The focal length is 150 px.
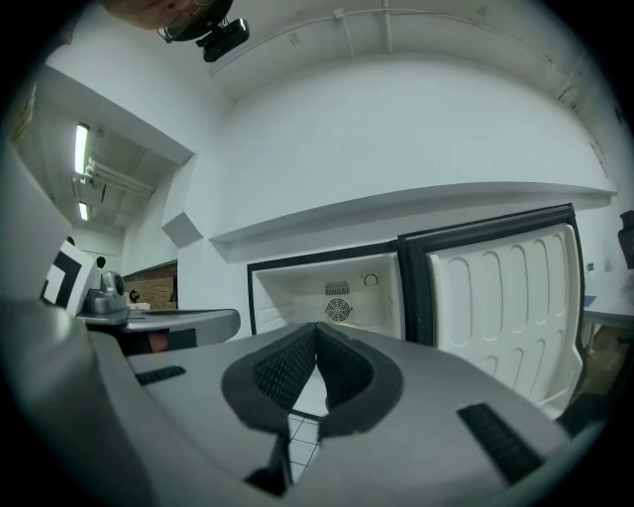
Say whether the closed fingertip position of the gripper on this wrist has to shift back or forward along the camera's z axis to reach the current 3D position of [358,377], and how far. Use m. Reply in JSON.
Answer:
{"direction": "back", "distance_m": 0.043}

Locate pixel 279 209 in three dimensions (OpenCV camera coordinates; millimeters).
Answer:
(-172, -197, 658)

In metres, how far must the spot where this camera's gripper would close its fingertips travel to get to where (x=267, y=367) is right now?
0.050

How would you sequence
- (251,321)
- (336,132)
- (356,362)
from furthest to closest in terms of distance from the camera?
(336,132)
(251,321)
(356,362)

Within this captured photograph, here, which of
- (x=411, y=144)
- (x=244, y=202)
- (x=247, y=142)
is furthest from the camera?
(x=247, y=142)

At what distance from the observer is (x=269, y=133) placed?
0.767 metres

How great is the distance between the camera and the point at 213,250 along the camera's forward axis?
838 millimetres

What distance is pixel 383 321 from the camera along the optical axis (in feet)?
1.422

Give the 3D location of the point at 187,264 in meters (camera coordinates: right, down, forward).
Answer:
(-0.870, 0.084, 0.817)

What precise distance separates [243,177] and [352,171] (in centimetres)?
62.1

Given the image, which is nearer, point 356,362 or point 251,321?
point 356,362

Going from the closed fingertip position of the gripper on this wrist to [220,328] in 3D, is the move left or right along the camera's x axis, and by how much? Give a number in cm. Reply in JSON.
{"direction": "left", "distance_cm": 7.6}

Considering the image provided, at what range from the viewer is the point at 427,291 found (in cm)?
19.6

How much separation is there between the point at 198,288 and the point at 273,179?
76.8 cm

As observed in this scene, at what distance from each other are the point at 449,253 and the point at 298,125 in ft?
3.129

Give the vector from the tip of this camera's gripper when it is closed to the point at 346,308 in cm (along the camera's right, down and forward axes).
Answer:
(10.4, 13.6, 37.5)

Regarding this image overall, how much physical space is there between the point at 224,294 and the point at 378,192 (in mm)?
1035

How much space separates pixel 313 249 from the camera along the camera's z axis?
73.4cm

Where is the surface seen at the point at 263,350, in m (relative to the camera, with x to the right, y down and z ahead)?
(-0.028, 0.051, 0.067)

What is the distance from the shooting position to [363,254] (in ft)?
0.970

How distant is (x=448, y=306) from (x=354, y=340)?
0.679 ft

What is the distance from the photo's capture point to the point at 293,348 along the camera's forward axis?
3.09 inches

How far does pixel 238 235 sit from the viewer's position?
0.809m

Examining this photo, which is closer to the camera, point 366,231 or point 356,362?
point 356,362

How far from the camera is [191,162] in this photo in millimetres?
760

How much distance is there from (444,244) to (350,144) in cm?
63.2

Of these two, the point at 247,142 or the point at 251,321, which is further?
the point at 247,142
